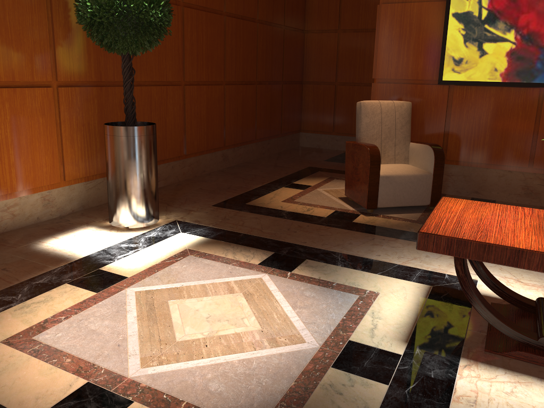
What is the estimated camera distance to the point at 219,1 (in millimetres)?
5427

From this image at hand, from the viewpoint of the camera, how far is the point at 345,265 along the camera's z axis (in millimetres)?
3020

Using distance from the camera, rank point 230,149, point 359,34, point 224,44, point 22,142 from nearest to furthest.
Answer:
point 22,142, point 224,44, point 230,149, point 359,34

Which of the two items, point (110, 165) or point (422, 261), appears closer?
point (422, 261)

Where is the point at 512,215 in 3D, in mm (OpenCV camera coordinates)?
(1187, 149, 2325)

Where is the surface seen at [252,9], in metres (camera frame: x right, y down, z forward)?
(-0.26, -2.26, 6.08)

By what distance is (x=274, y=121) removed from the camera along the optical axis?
7.05m

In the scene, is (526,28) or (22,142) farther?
(526,28)

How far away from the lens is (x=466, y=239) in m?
1.96

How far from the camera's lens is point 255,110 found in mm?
6480

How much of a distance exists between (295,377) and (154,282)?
3.74 ft

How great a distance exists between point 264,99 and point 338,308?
4.64 m

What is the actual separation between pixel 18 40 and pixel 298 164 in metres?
3.81

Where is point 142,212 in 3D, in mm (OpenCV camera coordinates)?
(-1002, 210, 3648)

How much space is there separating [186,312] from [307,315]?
61 centimetres

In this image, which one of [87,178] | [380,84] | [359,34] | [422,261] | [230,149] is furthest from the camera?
[359,34]

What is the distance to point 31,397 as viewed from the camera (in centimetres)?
174

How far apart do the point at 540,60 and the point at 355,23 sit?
3411mm

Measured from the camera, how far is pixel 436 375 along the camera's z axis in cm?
193

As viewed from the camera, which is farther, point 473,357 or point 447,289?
point 447,289

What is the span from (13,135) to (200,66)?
7.71 ft

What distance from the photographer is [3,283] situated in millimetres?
2654

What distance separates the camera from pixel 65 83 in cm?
375
